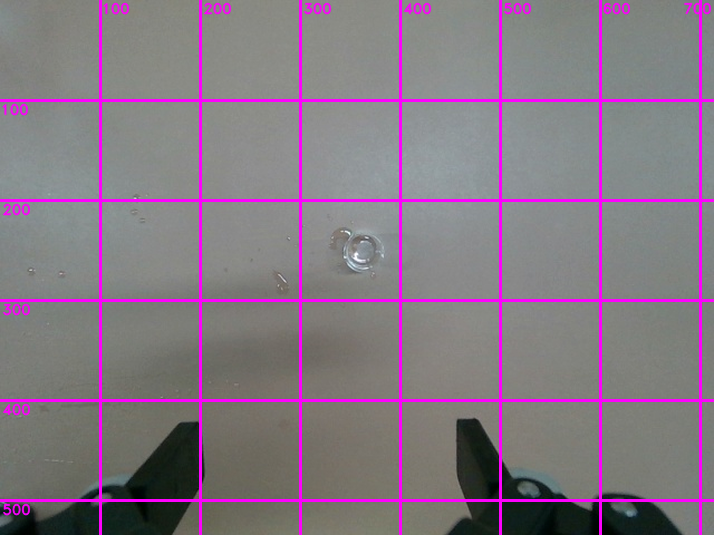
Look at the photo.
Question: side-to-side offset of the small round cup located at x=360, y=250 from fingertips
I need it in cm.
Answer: right 1.6 centimeters

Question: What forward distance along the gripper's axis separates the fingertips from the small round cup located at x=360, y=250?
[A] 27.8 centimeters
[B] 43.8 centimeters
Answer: B

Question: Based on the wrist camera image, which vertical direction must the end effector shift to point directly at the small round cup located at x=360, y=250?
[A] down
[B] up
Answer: B

